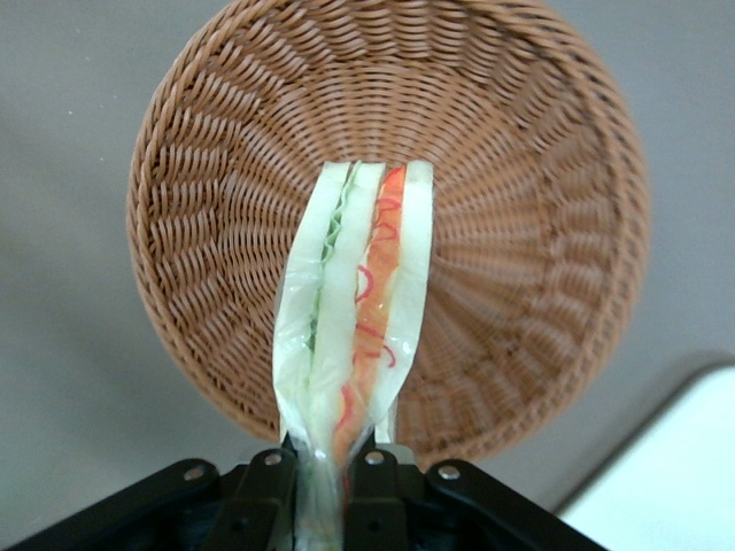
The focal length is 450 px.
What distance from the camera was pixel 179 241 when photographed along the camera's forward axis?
0.282 metres

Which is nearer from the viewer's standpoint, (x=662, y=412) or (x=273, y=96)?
(x=273, y=96)

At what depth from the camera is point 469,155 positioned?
0.269m

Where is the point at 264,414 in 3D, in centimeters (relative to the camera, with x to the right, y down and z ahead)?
(-7.0, 8.8, 29.2)

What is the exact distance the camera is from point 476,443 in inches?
10.65

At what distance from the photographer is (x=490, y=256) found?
0.928 feet

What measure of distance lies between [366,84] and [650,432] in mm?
304

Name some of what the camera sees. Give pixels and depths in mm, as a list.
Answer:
- sandwich (356, 310): 148 mm
- empty basket (517, 219): 275 mm

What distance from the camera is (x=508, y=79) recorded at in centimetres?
24.3

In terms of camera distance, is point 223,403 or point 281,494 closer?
point 281,494

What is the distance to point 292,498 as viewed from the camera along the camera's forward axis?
108 mm

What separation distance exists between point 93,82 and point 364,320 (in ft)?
0.935

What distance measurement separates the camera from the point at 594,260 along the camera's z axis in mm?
247

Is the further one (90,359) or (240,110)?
(90,359)

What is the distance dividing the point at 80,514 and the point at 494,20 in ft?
0.810

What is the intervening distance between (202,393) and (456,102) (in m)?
0.239

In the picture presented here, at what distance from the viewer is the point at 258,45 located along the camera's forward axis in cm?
24.3

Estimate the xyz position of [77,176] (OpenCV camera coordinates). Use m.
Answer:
(-0.211, -0.076, 0.319)
